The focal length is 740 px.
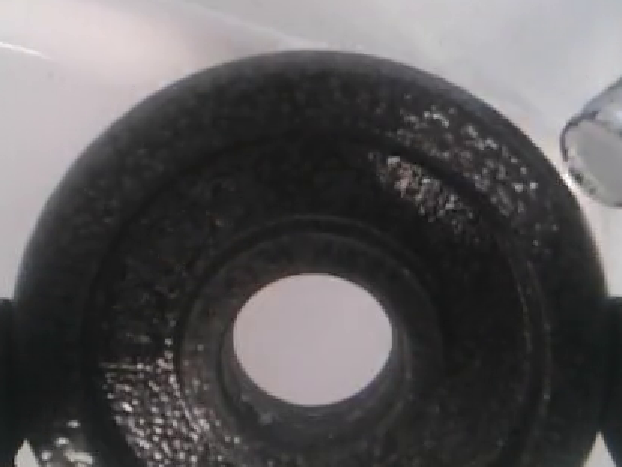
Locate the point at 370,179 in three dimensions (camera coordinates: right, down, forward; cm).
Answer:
(1.0, -0.9, 12.3)

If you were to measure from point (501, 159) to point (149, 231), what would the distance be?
0.191 ft

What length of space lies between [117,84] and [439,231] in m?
0.095

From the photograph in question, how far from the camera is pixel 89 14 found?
172mm

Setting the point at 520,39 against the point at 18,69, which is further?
the point at 520,39

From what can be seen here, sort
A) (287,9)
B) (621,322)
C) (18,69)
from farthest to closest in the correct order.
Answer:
(287,9) > (18,69) > (621,322)

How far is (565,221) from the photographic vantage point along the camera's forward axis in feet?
0.401

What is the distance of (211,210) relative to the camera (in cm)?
12.0

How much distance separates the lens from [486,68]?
0.691 feet

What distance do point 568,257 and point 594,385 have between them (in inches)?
0.78

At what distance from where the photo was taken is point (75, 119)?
0.176 metres

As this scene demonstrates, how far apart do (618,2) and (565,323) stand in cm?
14.7

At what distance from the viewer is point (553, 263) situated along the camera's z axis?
0.122 m

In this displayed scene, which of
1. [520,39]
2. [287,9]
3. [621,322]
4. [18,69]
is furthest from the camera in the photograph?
[520,39]

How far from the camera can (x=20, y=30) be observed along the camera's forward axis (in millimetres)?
169

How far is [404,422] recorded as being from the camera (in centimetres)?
12.6

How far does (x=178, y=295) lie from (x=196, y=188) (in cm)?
1.7

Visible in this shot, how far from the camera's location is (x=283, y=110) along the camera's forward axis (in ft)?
0.389

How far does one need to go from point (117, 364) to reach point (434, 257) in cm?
5.4

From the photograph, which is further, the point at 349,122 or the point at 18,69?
the point at 18,69

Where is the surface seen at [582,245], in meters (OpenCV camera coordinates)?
(0.044, 0.002, 0.122)

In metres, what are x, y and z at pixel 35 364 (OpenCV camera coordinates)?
(-0.043, 0.020, 0.120)

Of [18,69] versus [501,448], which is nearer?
[501,448]
